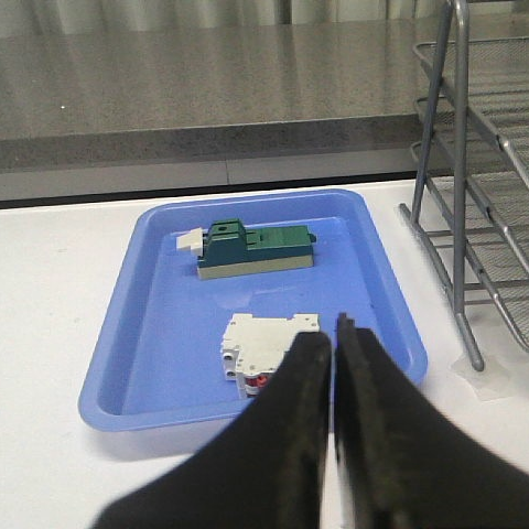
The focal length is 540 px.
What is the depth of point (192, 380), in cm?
44.3
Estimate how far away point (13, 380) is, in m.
0.454
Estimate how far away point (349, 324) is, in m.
0.124
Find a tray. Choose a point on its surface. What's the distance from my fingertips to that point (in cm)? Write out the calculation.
Where the fingertips would meet: at (330, 396), depth ≈ 11.6 cm
Tray: at (143, 364), depth ≈ 45.9 cm
Forward = object depth - fingertip depth = 45.9 - 11.6 = 34.3 cm
Right of the fingertips ≈ -15.8 cm
Down from the fingertips ≈ 7.0 cm
Total distance = √(forward² + right² + down²) = √(34.3² + (-15.8)² + 7.0²) = 38.4 cm
